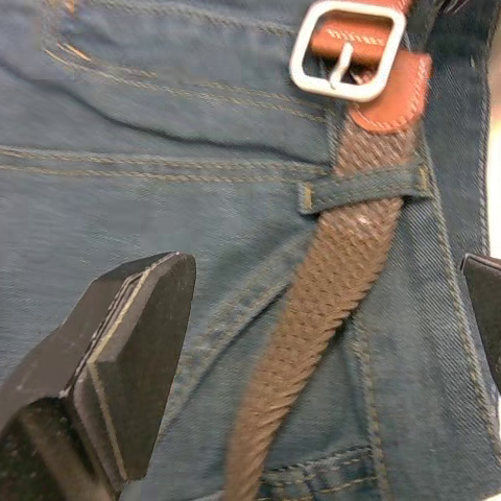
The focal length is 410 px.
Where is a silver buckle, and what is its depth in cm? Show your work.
Location: (334, 88)
Opposite edges: (296, 39), (393, 58)
Size in pixels = √((393 - 296)² + (58 - 39)²) = 99 px
Actual size ≈ 4.2 cm
Depth = focal length × actual size / size in pixels = 410 × 4.2 / 99 = 17.4 cm
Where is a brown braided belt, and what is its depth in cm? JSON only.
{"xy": [341, 266], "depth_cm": 15.6}
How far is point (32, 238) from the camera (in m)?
0.17
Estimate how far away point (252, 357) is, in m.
0.15
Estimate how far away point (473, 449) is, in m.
0.14
